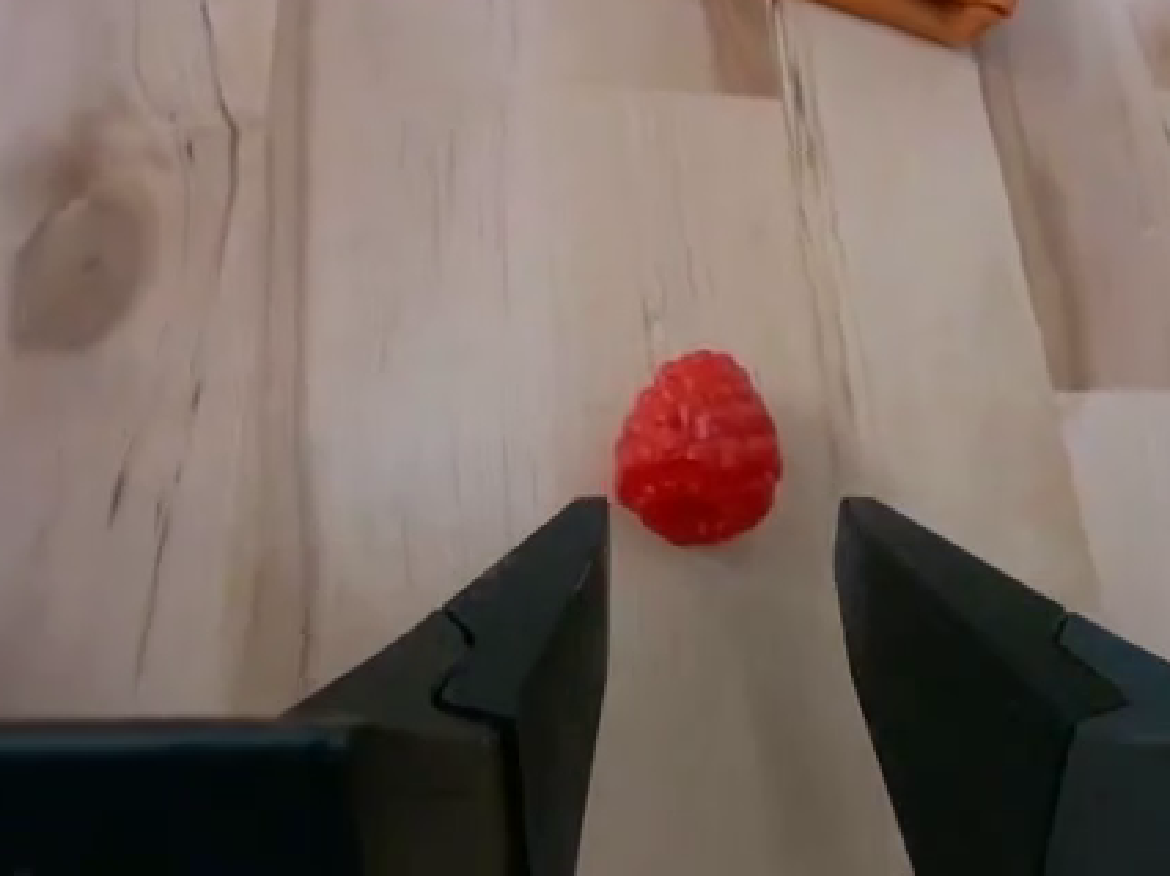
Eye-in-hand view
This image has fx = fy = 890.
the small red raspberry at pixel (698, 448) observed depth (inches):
4.8
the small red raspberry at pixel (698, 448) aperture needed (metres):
0.023
